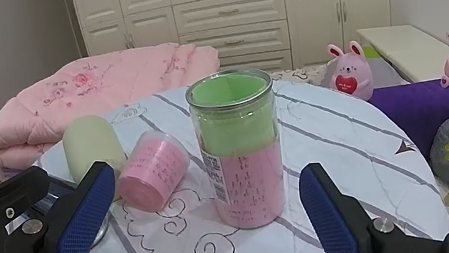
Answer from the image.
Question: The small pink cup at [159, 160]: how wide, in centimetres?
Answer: 5.9 centimetres

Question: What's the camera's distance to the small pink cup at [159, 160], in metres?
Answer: 0.297 metres

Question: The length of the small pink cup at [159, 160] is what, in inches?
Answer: 3.5 inches

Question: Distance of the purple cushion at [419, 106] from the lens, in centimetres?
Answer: 59.5 centimetres

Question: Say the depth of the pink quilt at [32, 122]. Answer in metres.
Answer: 0.973 metres

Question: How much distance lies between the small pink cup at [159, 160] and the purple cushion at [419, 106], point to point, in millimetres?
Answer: 656 millimetres

